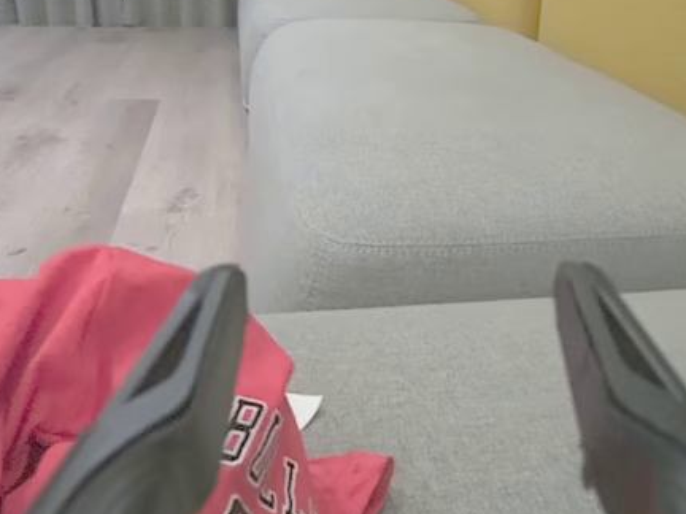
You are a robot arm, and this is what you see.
<question>Estimate depth: the spot at pixel 192,53. [inches]</question>
<answer>115.0 in.</answer>
<question>distance camera the spot at pixel 253,457
[inches]</question>
<answer>I'd say 8.7 in.</answer>
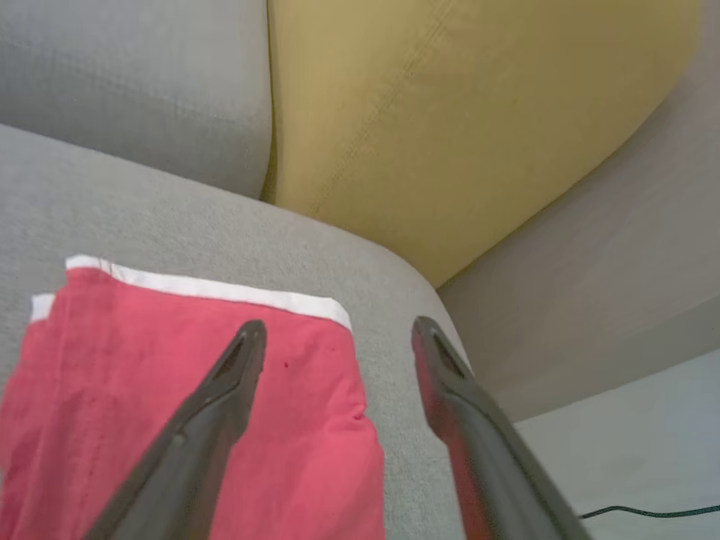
<question>Estimate depth: the spot at pixel 7,353. [inches]</question>
<answer>5.5 in.</answer>
<question>distance camera the spot at pixel 711,198
[inches]</question>
<answer>I'd say 15.3 in.</answer>
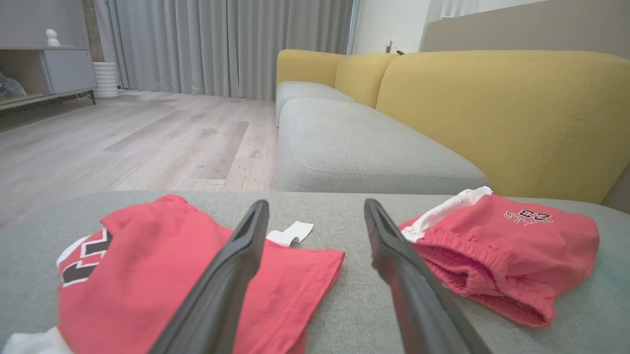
<question>Estimate depth: the spot at pixel 571,128. [inches]</question>
<answer>20.9 in.</answer>
<question>distance camera the spot at pixel 186,145
[inches]</question>
<answer>I'd say 58.5 in.</answer>
